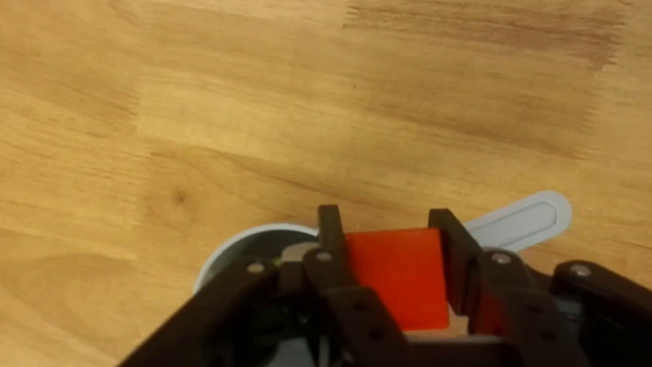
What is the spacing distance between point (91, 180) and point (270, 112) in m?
0.119

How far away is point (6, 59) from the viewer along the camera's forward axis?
271mm

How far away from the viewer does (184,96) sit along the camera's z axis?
26.0 cm

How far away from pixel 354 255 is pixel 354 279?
3.0 centimetres

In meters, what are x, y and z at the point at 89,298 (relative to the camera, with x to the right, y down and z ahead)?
(-0.148, 0.072, 0.277)

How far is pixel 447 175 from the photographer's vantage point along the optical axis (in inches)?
9.69

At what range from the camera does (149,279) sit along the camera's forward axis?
271 mm

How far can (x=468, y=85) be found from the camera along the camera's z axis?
0.792ft

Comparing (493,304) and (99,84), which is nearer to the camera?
(493,304)

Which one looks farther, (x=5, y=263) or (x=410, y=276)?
(x=5, y=263)

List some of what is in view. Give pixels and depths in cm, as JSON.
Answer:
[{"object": "red block", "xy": [395, 278], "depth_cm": 14.5}]

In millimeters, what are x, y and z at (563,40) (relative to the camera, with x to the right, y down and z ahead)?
(118, -71, 235)

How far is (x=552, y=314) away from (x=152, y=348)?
0.269ft

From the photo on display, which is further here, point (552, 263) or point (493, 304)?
point (552, 263)

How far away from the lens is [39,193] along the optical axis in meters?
0.276

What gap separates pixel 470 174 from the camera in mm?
245

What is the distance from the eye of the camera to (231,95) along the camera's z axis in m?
0.256

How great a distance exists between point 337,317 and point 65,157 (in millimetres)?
245
